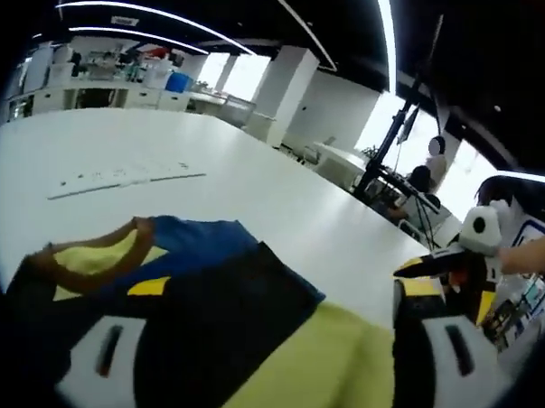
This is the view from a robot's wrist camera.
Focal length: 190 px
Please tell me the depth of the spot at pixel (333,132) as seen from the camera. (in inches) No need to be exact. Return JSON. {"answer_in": 176}
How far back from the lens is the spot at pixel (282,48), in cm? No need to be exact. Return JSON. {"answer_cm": 347}
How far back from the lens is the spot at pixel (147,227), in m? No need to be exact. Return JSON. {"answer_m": 0.17}
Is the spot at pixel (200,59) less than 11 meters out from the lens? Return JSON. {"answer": true}
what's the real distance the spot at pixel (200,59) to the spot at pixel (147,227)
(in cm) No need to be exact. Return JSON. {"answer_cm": 828}
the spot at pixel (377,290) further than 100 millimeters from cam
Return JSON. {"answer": true}
